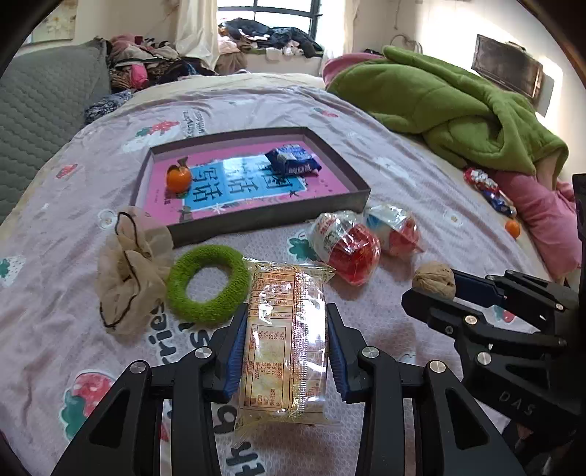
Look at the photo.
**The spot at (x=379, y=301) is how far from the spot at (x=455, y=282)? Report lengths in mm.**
78 millimetres

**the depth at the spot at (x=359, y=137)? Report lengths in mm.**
459 millimetres

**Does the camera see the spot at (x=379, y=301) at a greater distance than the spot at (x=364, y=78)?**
No

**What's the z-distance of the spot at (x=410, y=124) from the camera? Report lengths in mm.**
530 millimetres

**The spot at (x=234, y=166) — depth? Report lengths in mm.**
328 millimetres

